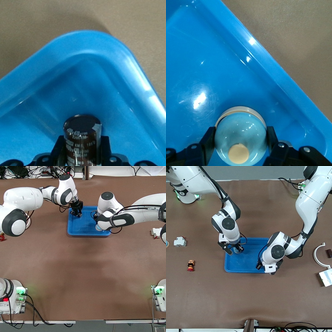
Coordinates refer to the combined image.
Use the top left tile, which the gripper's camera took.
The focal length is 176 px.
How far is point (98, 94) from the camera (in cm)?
14.7
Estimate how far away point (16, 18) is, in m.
0.126
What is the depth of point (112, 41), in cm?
10.2
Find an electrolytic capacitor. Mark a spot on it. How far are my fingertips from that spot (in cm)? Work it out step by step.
Where the fingertips would meet: pixel (83, 152), depth ≈ 16.4 cm
Electrolytic capacitor: pixel (82, 146), depth ≈ 12.8 cm
Forward = object depth - fingertip depth = 12.8 - 16.4 = -3.6 cm
Right of the fingertips ≈ 0.2 cm
Down from the fingertips ≈ -1.8 cm
Total distance = sqrt(forward^2 + right^2 + down^2) = sqrt((-3.6)^2 + 0.2^2 + (-1.8)^2) = 4.0 cm
